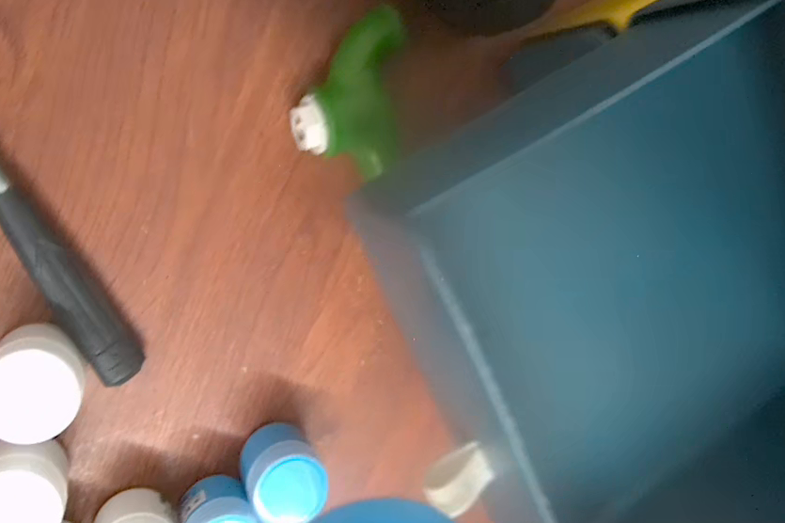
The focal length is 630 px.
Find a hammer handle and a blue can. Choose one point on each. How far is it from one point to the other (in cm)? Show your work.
Hammer handle: pixel (88, 319), depth ~ 24.8 cm
Blue can: pixel (283, 471), depth ~ 26.8 cm
Offset across the image ~ 9.6 cm
Depth offset = 26.8 - 24.8 = 2.0 cm
Distance = sqrt(offset across the image**2 + depth offset**2) = sqrt(9.6**2 + 2.0**2) = 9.8 cm
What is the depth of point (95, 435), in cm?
26.8
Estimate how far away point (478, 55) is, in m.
0.303
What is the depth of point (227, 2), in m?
0.258
